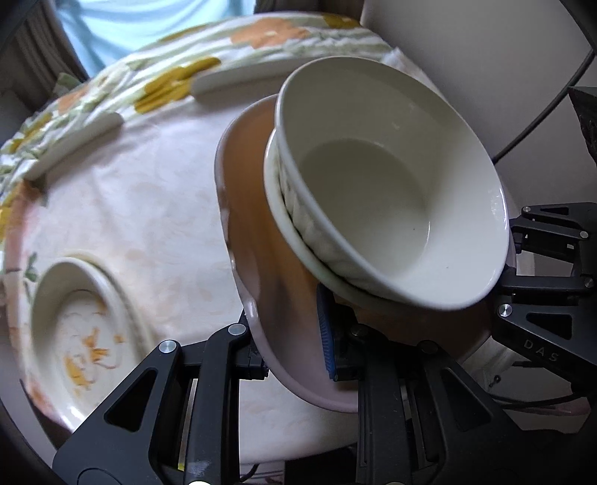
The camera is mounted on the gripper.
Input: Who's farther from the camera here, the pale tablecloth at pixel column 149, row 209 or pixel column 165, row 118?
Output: Pixel column 165, row 118.
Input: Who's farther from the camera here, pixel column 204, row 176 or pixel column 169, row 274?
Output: Pixel column 204, row 176.
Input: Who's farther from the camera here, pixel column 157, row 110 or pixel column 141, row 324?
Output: Pixel column 157, row 110.
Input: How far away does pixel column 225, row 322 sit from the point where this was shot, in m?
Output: 0.137 metres.
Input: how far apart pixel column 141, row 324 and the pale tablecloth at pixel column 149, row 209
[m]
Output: 0.096 metres.
